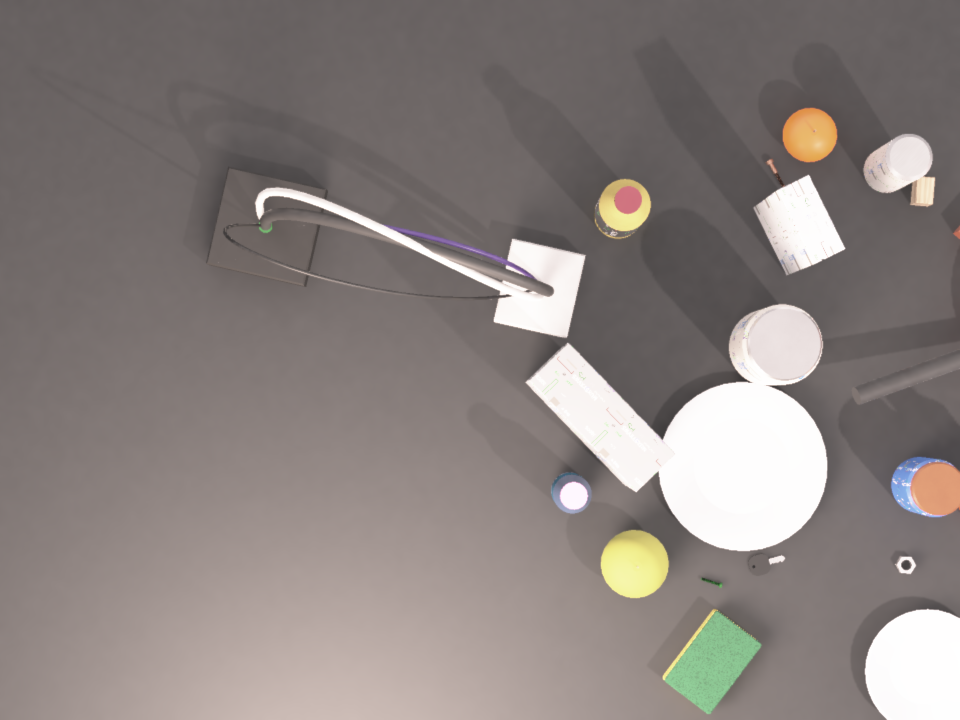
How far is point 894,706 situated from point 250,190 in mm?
972

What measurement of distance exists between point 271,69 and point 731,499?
0.750m

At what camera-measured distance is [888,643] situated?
2.267 metres

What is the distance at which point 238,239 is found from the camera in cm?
226.0

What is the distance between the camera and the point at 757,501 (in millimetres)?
2279

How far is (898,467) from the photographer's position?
2.272 meters

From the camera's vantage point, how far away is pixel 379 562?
2283mm

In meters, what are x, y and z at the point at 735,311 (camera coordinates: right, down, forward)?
(0.304, -0.058, 2.287)

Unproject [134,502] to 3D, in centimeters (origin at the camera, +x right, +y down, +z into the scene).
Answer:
(-41.1, 17.0, 228.6)

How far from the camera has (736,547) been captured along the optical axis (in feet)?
7.427

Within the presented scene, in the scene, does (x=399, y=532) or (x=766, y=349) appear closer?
(x=766, y=349)

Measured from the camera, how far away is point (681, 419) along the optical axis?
2269 mm

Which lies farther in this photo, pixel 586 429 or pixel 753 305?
pixel 753 305

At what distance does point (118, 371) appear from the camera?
228.9cm

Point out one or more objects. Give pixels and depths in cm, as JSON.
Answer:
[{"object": "bottle", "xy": [571, 492], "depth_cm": 216.1}, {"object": "sponge", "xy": [711, 661], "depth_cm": 225.3}]

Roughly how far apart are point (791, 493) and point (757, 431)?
0.083 meters

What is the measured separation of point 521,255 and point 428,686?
522 mm

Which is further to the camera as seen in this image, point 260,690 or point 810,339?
point 260,690
